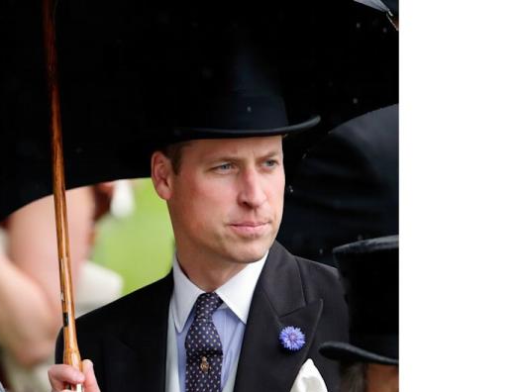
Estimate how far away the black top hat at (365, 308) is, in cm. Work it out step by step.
Edge pixels: (363, 240), (363, 362)
Real size ≈ 31.4 cm
Apparent size = 362 - 240 = 122 px
Focal length ≈ 3120 px
Depth = focal length * real size / apparent size = 3120 * 31.4 / 122 = 803.0 cm
